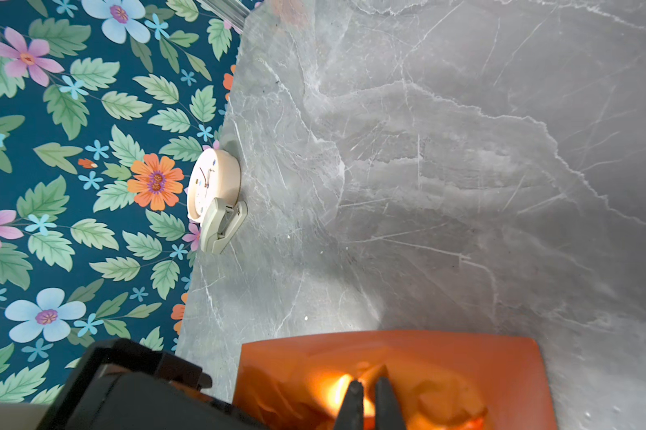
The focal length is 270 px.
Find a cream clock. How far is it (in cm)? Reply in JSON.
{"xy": [214, 206], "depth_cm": 42.3}
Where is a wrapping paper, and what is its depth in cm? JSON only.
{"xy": [465, 425], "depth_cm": 8.7}
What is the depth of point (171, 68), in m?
0.57
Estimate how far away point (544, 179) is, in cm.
18.6
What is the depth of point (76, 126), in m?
0.48
